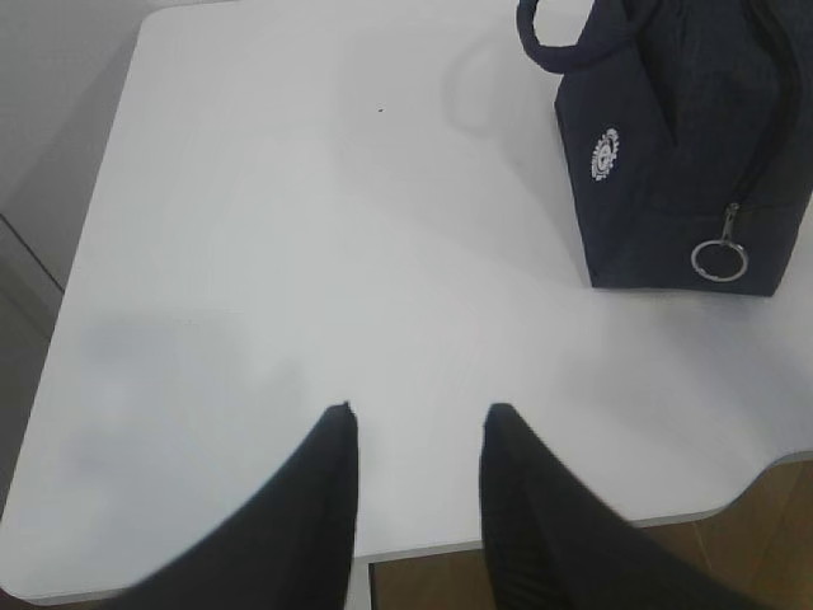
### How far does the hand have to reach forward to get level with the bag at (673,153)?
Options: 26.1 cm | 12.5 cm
26.1 cm

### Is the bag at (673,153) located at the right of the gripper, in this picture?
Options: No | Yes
Yes

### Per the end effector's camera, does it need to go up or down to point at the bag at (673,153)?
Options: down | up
up

